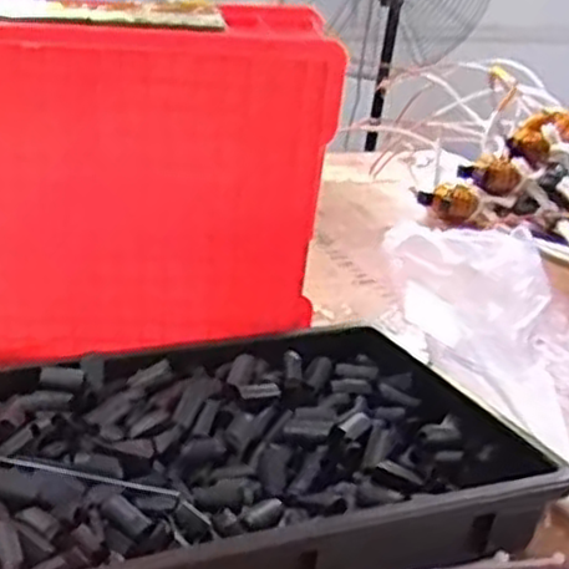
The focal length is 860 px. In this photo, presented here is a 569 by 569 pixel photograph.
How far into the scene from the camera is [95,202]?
0.685 metres

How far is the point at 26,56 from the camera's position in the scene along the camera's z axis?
2.070 ft

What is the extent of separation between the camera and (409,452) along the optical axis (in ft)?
1.922

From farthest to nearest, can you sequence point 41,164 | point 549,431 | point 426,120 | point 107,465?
1. point 426,120
2. point 41,164
3. point 549,431
4. point 107,465

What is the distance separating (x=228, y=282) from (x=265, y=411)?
14.4 centimetres

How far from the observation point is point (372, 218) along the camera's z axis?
1.255m

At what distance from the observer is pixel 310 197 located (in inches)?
28.00

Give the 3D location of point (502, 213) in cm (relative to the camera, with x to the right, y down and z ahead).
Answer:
(28.8, -9.4, 121.1)

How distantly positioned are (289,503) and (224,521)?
0.064 metres

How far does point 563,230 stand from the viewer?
110.7 cm

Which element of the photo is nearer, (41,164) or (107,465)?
(107,465)

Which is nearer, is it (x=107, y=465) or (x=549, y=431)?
(x=107, y=465)

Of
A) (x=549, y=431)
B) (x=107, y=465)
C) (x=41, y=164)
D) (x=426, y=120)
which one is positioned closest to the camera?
(x=107, y=465)

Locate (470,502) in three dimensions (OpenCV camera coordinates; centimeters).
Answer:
(11.0, 13.1, 52.9)

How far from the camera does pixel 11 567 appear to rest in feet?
1.398

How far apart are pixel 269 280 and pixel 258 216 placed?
0.056 m

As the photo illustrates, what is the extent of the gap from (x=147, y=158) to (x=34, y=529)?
32.2 centimetres

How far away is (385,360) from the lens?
0.711 metres

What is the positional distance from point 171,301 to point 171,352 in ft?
0.259

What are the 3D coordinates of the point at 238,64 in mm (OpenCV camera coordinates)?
(-36, -166, 660)

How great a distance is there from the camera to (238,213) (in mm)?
701

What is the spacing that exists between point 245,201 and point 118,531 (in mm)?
310

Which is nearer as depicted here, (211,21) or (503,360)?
(503,360)
